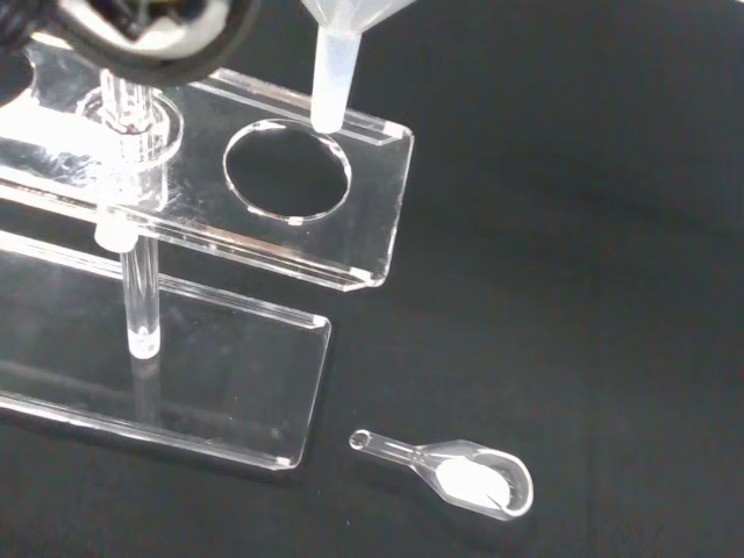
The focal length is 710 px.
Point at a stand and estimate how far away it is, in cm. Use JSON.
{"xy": [291, 221], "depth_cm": 24.5}
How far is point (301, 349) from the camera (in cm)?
42.7
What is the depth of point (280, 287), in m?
0.447
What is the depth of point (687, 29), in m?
0.704
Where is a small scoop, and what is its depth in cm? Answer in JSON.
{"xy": [465, 474], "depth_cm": 40.6}
